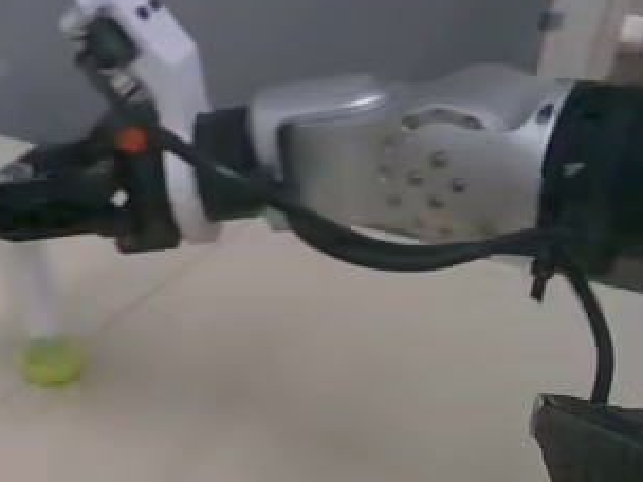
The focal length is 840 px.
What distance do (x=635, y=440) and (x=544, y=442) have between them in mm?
22

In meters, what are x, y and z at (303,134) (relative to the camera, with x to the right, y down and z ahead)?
(-0.008, -0.040, 0.331)

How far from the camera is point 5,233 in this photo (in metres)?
0.36

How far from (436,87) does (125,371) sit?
0.753 ft

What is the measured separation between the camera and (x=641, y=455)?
0.274ft

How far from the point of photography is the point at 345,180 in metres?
0.33

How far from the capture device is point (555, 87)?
30.7cm

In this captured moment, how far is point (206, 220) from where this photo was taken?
35.2cm

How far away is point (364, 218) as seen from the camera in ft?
1.10

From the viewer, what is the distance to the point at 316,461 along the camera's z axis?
1.295 feet

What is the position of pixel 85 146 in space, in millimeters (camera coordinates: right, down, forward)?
(-100, -40, 355)

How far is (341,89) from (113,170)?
9.7cm

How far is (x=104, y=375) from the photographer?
440 mm

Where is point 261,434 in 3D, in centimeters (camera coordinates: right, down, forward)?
(-2.9, 9.6, 40.9)

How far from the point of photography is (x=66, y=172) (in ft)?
1.15

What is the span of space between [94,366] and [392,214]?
20.6 cm

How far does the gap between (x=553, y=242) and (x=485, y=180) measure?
31mm

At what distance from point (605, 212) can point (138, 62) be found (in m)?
0.18
